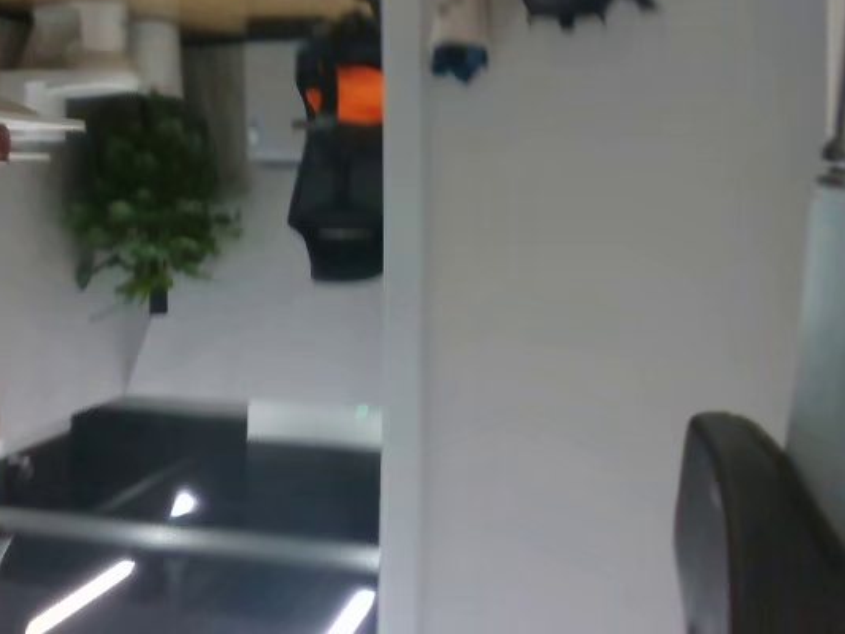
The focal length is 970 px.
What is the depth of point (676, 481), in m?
1.551
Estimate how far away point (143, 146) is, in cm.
510.1
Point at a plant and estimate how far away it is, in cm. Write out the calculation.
Position in the image: (148, 217)
Edges: (69, 209), (218, 185)
Span in pixels = sqrt((218 - 69)**2 + (209 - 185)**2) = 151 px
Real span ~ 75.0 cm
Distance from the camera = focal length * real span / span in pixels = 970 * 75.0 / 151 = 481.8 cm
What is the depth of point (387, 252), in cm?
165.7
